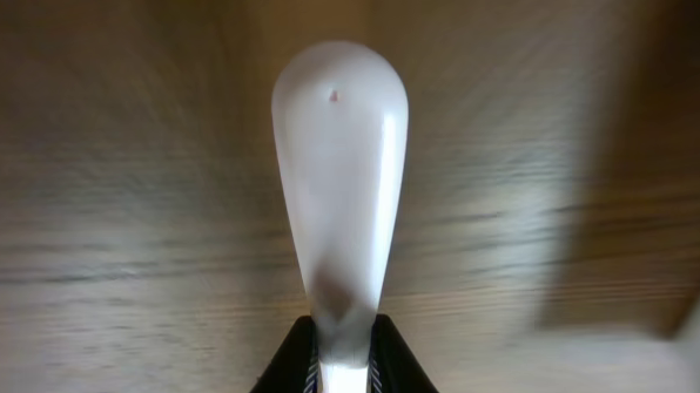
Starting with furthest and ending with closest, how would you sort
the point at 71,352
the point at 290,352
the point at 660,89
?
the point at 71,352 → the point at 660,89 → the point at 290,352

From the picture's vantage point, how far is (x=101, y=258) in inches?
4.38

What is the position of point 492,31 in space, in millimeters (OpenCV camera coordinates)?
(34, -40, 92)

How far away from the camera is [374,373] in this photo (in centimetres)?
8.7

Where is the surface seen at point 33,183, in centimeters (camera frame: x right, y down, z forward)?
(-8.3, -0.3, 9.8)

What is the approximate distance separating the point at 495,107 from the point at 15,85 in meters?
0.116

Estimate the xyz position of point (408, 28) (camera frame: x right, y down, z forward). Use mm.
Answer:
(14, -40, 90)

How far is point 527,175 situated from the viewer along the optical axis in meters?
0.112

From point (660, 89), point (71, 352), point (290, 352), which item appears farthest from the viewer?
point (71, 352)

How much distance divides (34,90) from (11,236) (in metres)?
0.045

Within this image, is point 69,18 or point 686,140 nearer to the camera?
point 69,18

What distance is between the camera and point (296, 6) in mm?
85

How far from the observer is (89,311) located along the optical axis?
0.394 feet

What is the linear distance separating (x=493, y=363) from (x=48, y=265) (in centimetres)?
16.0

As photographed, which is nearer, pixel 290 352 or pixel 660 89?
pixel 290 352

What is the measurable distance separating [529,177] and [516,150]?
0.035 ft

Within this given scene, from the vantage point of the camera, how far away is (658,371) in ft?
0.551

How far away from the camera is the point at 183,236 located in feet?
0.362

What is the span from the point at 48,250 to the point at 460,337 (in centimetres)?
13.9

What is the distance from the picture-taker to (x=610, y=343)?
15.5 centimetres

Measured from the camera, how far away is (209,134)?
0.318 feet

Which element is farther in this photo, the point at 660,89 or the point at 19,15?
the point at 660,89

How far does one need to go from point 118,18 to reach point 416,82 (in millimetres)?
69
